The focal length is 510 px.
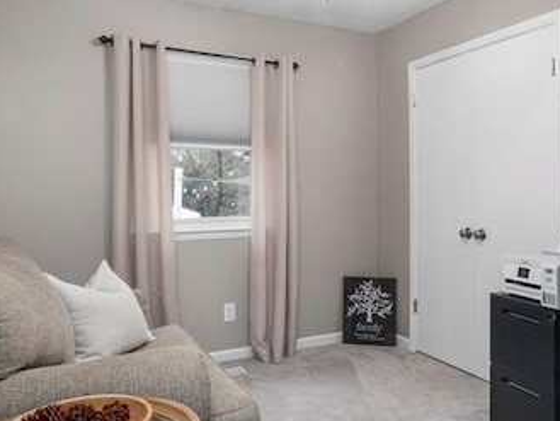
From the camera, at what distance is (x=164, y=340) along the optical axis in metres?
2.59

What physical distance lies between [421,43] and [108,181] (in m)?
2.38

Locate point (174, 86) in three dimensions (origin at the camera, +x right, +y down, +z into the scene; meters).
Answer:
(-0.71, -0.87, 3.59)

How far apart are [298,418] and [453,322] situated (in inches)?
50.7

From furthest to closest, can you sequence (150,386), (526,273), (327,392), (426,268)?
(426,268) > (327,392) > (526,273) > (150,386)

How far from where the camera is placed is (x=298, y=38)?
387 centimetres

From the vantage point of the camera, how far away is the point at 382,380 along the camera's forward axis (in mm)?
3267

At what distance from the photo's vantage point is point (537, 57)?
8.83 ft

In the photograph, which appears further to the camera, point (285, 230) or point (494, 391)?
point (285, 230)

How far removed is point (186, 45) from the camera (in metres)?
3.57

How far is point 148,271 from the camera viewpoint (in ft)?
11.4

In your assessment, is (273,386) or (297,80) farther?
(297,80)

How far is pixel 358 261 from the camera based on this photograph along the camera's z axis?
419cm

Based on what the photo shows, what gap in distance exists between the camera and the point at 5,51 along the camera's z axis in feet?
10.6

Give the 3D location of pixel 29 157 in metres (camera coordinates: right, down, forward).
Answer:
(-1.49, -0.33, 3.30)

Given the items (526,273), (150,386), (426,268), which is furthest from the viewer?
(426,268)

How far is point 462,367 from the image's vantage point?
3357mm

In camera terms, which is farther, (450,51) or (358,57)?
(358,57)

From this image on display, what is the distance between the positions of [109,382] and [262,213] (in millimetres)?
2226

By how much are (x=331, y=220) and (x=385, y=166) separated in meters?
0.63

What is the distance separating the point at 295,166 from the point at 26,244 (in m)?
1.77

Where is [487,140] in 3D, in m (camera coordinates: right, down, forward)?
(1.32, -0.44, 3.06)

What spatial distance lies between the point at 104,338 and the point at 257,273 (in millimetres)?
1654
